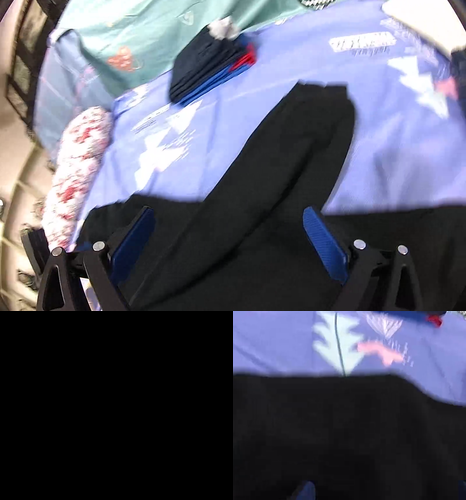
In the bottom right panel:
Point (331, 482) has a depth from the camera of 14cm.
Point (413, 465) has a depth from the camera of 16cm.
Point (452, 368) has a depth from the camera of 39cm.
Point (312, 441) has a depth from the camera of 16cm.
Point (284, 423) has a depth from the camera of 16cm.
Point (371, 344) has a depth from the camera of 34cm.
